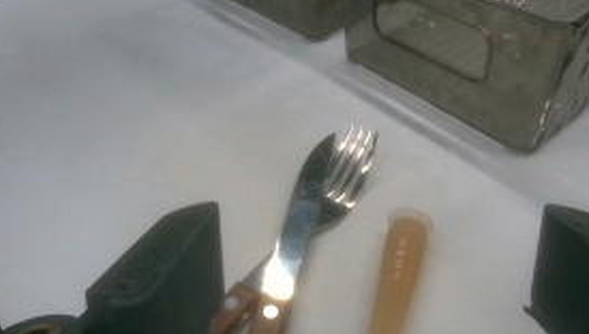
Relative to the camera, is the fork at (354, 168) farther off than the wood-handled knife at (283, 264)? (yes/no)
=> Yes.
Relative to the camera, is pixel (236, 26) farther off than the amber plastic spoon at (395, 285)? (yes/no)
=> Yes.
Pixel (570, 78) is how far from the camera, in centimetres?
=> 22.1 centimetres from the camera.
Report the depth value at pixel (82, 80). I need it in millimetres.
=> Roughly 351 millimetres.
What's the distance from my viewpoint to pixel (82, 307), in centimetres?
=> Maybe 21.1 centimetres.
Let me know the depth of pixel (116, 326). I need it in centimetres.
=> The camera is 6.5 centimetres from pixel (116, 326).
